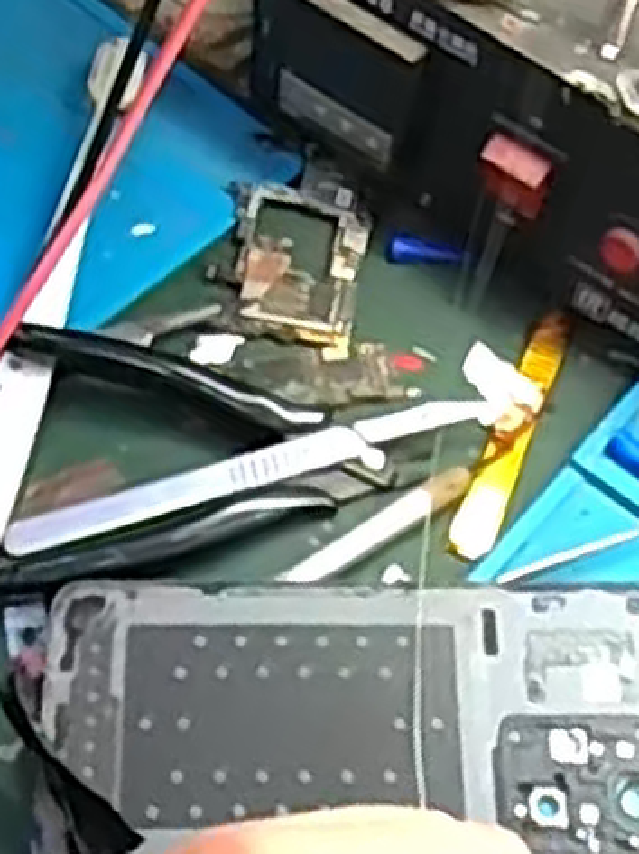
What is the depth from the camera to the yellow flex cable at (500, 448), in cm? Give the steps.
Opposite edges: (563, 318), (462, 560)
Real size across the line of sight ≈ 7.4 cm
Size in the image = √((563 − 462)² + (560 − 318)²) = 262 px
Focal length ≈ 1390 px
Depth = focal length × real size ÷ size in the image = 1390 × 7.4 ÷ 262 = 39.3 cm
